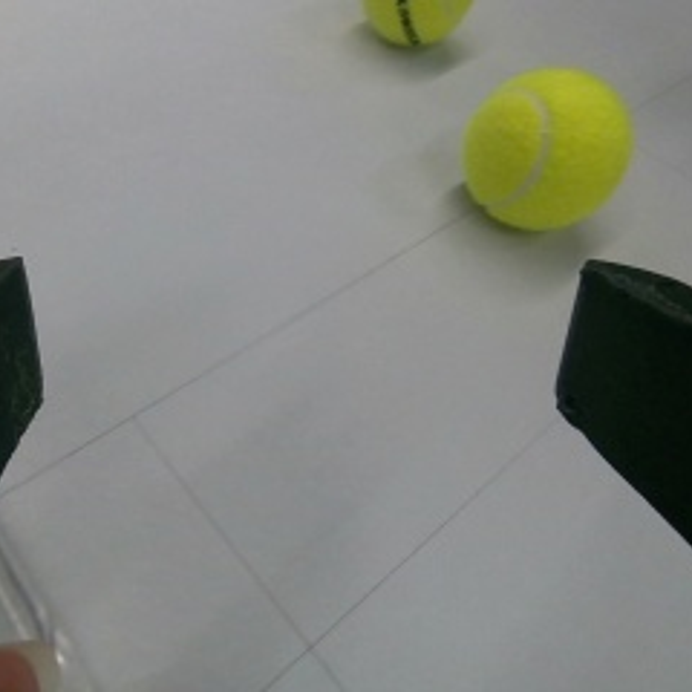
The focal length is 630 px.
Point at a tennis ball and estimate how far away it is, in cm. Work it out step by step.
Pixel: (549, 128)
Opposite edges: (493, 94), (603, 204)
Span in the image = sqrt((603 - 493)**2 + (204 - 94)**2) = 156 px
Physical span ~ 6.3 cm
Depth = focal length * physical span / span in the image = 630 * 6.3 / 156 = 25.4 cm
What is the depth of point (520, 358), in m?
0.242
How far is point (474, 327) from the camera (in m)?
0.249
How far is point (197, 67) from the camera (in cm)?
34.5
